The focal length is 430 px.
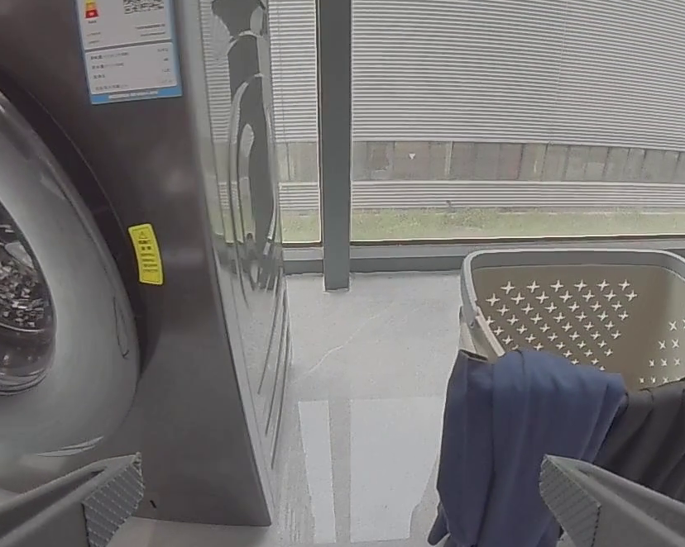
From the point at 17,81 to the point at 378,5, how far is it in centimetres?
88.0

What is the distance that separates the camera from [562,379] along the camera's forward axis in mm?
357

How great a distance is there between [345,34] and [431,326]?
2.193 ft

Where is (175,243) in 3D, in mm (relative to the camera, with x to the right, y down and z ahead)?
(-128, -22, 317)

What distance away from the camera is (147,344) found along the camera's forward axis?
0.375m

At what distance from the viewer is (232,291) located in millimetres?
377

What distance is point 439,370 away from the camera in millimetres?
877

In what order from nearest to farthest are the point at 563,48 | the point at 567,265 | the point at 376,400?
the point at 567,265 → the point at 376,400 → the point at 563,48

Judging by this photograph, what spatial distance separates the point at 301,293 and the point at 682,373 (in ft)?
2.763

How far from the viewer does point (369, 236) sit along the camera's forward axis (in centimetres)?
123.0

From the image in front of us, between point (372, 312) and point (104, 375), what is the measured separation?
29.84 inches

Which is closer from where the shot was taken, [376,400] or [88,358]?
[88,358]

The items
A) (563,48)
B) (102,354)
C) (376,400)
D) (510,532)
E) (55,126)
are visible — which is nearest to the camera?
(55,126)

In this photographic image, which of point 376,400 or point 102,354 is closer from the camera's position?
point 102,354

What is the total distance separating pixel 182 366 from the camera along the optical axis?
1.279 feet

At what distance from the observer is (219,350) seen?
0.380 m

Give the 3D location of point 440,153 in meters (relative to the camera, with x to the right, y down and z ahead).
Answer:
(0.262, -0.318, 1.105)

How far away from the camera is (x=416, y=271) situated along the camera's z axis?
119.3 centimetres

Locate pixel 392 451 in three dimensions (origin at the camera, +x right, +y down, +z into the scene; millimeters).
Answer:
(86, 305, 710)

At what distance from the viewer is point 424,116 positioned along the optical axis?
1.048 metres

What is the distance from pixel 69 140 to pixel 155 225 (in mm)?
90

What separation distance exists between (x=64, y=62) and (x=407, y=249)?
3.387 feet

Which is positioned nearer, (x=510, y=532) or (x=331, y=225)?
(x=510, y=532)
